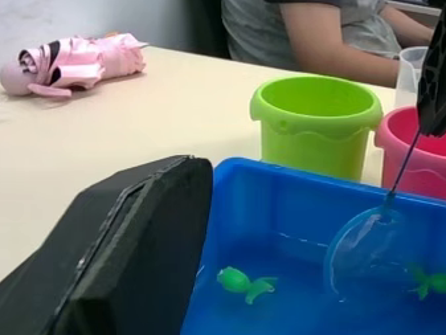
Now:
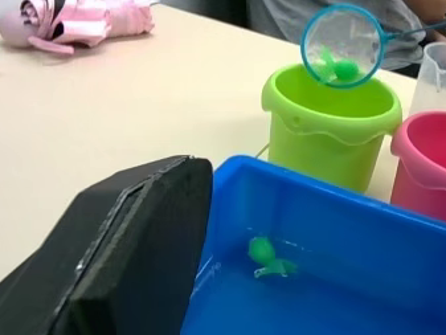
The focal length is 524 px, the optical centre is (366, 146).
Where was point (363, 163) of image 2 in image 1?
[350, 160]
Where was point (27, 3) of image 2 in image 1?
[24, 53]
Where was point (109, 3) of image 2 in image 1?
[101, 47]
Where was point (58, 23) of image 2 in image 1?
[55, 68]
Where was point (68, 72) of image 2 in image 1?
[67, 113]
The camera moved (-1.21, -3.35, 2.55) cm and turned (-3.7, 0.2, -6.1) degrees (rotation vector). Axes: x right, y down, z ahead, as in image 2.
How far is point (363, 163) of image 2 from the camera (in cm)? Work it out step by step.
Same point in image 1: (350, 160)
Lens distortion: small
Without the rotation = (350, 160) rotated by (3.7, -0.2, 6.1) degrees = (349, 124)
Shift in y = 124 − 163 = -39 px
Pixels from centre = 124 − 146 = -22 px
Depth = (focal length × move down − pixels from centre × move ahead) ÷ shift = (524 × (-3.35) − (-22) × 2.55) ÷ (-39) = (-1755.4 − (-56.1)) ÷ (-39) = -1699.3 ÷ (-39) = 43.6 cm
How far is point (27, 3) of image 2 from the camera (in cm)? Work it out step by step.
Same point in image 1: (24, 53)
Lens distortion: small
Without the rotation = (24, 53) rotated by (3.7, -0.2, 6.1) degrees = (30, -19)
Shift in y = -19 − 3 = -22 px
Pixels from centre = -19 − 146 = -165 px
Depth = (focal length × move down − pixels from centre × move ahead) ÷ shift = (524 × (-3.35) − (-165) × 2.55) ÷ (-22) = (-1755.4 − (-420.75)) ÷ (-22) = -1334.65 ÷ (-22) = 60.7 cm
